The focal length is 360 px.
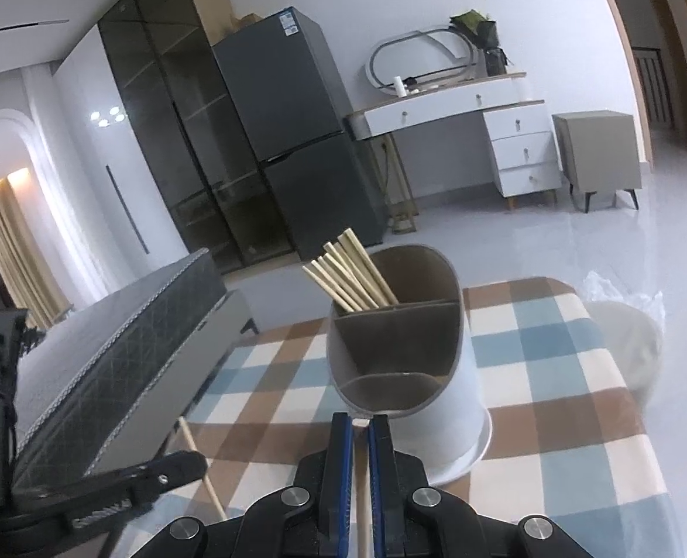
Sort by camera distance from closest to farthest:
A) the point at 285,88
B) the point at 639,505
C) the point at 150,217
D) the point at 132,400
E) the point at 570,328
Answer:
the point at 639,505 < the point at 570,328 < the point at 132,400 < the point at 285,88 < the point at 150,217

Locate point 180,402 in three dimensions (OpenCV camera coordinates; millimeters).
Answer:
(-481, 345, 931)

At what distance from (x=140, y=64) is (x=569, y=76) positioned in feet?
8.579

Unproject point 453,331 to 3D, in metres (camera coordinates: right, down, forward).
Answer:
(0.078, 0.037, 0.248)

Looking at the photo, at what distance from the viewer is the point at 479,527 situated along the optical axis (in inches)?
2.18

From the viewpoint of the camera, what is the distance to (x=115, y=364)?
780mm

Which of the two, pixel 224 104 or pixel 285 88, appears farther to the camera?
pixel 224 104

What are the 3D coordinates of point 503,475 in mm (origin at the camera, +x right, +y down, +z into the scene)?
(134, 161, 247)

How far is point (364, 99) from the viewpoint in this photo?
80.54 inches

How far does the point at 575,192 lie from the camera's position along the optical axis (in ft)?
5.625

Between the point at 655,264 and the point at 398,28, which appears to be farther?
the point at 398,28

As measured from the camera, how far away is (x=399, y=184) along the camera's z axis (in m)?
2.188

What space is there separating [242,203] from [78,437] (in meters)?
1.687

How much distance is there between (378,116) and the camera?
1.657m

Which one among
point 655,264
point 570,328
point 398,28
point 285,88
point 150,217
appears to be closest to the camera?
point 570,328

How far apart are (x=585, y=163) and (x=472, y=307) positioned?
1.386m

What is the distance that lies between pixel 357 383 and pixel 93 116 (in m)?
2.865

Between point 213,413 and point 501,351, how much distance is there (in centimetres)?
40.7

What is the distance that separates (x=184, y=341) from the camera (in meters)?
1.041

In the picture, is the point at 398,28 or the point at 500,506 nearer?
the point at 500,506

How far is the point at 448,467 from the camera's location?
0.250 metres

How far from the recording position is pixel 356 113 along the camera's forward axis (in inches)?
66.91

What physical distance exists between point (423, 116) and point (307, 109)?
0.563m
